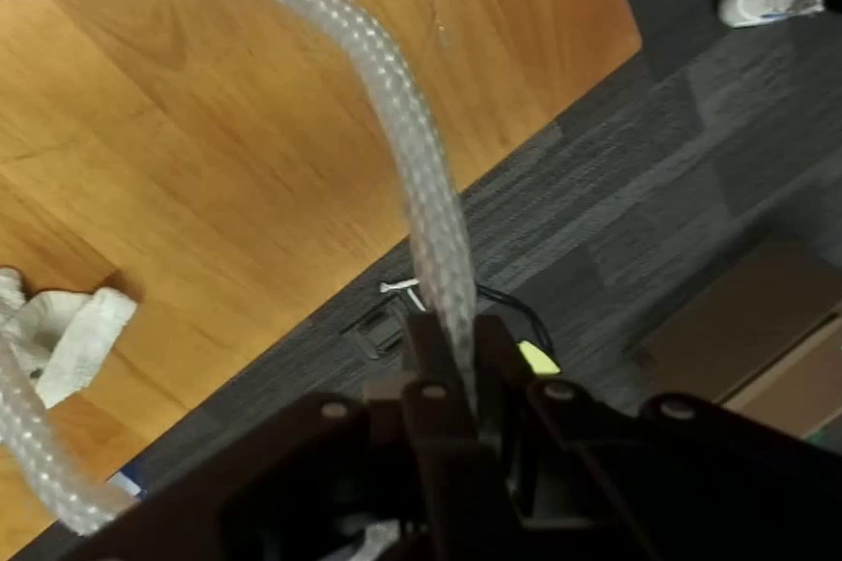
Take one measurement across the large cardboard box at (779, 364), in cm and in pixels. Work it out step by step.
Actual size ~ 46.5 cm
Edges: (716, 280), (824, 424)
Size in pixels = sqrt((824 - 716)**2 + (424 - 280)**2) = 180 px
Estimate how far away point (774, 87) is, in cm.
151.9
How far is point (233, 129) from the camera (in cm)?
35.5
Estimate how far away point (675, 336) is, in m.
1.757
